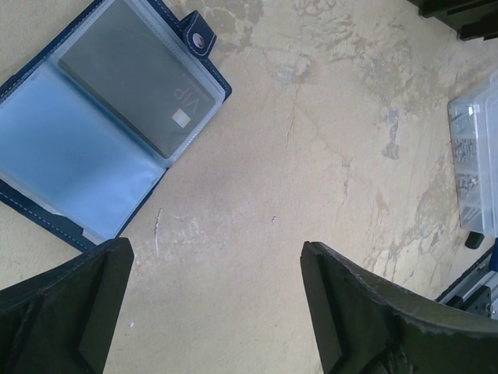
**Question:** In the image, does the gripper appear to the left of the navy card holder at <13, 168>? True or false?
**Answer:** False.

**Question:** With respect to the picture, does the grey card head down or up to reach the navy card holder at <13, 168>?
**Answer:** Down.

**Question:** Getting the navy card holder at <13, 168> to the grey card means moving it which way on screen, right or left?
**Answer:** Right.

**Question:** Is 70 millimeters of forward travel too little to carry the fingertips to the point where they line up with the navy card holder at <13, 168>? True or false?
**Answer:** False.

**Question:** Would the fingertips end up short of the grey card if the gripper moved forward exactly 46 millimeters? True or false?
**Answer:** True.

